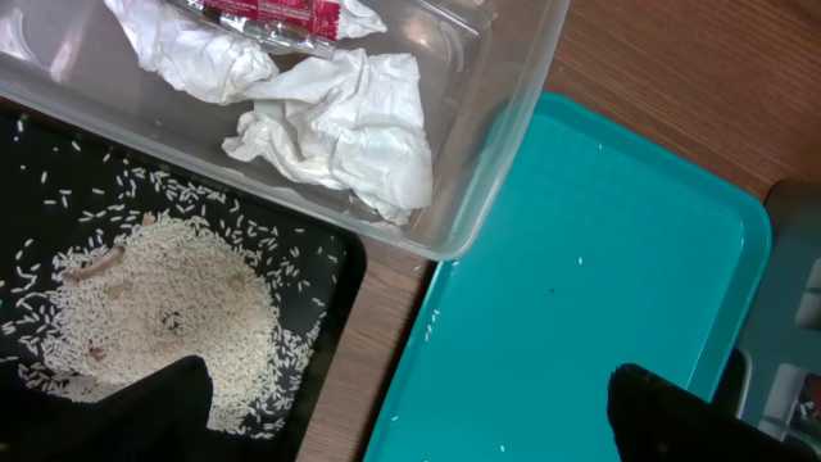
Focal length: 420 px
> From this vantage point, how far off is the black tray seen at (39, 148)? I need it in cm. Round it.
Somewhere near 26 cm.
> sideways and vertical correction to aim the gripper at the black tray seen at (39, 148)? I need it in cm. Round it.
Adjust 24 cm left and 0 cm up.
